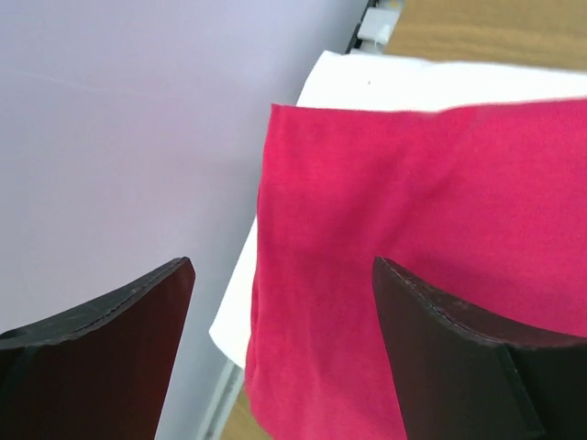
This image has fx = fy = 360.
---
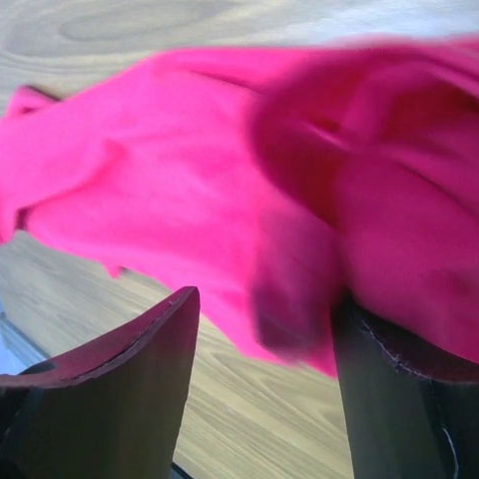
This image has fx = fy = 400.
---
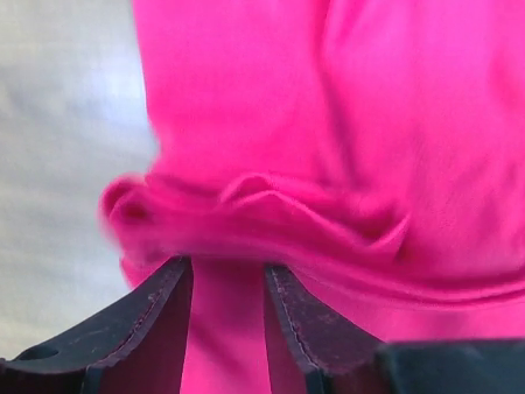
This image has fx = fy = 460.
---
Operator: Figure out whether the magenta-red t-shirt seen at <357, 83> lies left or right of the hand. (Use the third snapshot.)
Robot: right
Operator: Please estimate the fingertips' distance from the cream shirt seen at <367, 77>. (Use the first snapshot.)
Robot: 12.7 cm
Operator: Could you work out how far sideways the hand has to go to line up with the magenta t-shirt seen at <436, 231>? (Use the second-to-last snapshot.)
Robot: 5.9 cm to the right
